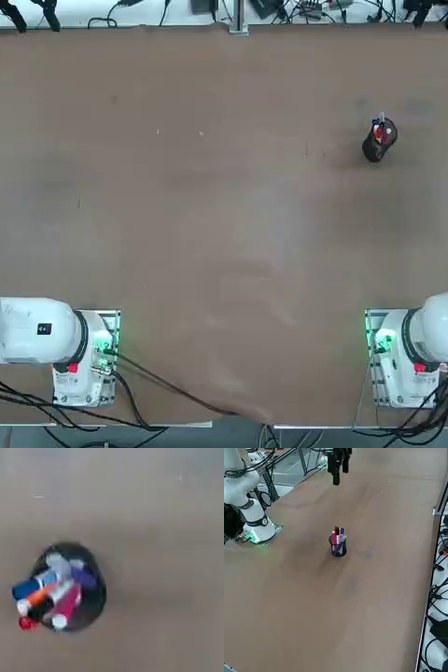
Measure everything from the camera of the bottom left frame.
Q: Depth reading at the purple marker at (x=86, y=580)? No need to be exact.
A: Approximately 511 mm.
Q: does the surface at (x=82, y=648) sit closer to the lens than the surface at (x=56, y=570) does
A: No.
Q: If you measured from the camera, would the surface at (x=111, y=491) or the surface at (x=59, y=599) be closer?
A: The surface at (x=59, y=599).
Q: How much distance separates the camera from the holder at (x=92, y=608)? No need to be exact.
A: Approximately 519 mm.
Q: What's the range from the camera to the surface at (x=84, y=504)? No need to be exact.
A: Approximately 546 mm.
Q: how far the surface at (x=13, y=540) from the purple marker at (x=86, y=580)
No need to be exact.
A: Approximately 115 mm.
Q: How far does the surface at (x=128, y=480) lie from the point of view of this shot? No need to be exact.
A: Approximately 544 mm.
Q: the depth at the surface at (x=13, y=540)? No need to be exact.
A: Approximately 548 mm.
